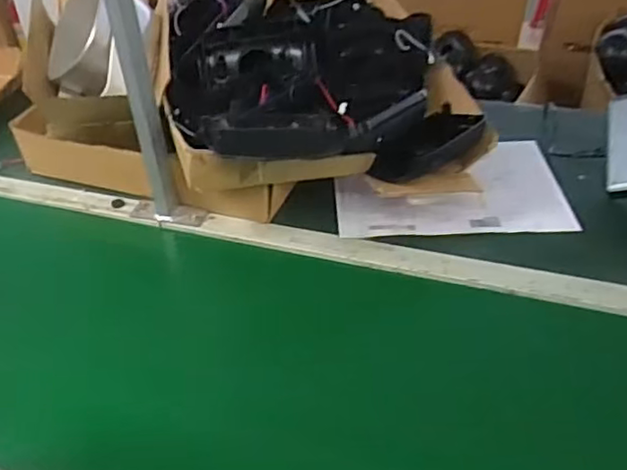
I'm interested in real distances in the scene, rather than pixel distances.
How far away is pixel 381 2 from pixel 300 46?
0.954 feet

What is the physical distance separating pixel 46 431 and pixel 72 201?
0.36m

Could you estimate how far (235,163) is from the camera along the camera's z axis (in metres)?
0.70

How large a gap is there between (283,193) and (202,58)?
20.6cm

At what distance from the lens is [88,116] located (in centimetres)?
81.1

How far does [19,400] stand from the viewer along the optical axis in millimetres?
852

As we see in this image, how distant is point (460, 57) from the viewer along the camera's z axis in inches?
80.57

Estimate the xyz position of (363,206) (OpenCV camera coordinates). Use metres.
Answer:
(0.060, -0.032, 0.841)

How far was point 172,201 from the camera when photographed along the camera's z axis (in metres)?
0.82

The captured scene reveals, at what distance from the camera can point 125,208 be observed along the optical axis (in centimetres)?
83.0

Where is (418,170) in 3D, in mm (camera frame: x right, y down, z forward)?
(114, -68, 738)

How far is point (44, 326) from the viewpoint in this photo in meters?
0.88

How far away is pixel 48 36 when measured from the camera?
0.85 metres

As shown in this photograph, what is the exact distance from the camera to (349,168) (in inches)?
29.30

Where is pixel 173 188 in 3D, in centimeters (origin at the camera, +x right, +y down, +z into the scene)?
(-19.4, -5.8, 81.4)

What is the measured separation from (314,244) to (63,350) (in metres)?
0.44
